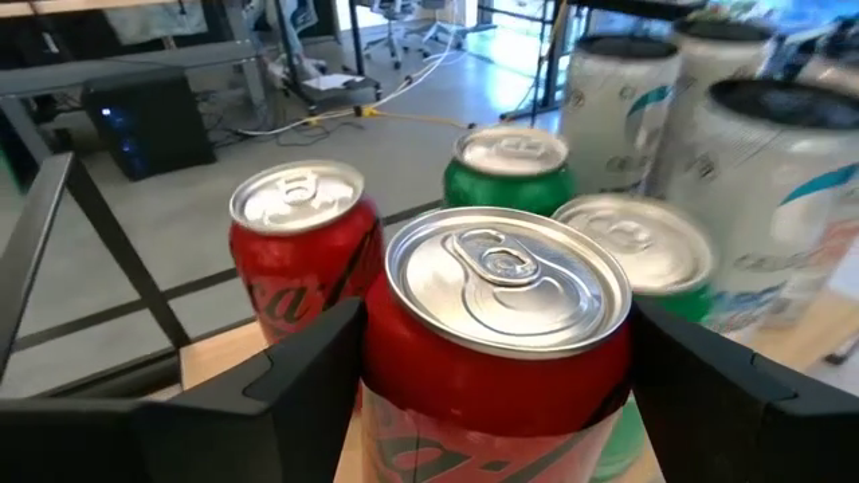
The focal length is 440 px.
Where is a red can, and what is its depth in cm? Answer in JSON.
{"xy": [305, 230], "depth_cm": 16.2}
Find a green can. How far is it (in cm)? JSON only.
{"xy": [654, 239], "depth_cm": 15.9}
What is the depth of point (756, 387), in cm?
6.2
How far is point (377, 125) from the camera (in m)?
2.684
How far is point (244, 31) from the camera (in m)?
2.395
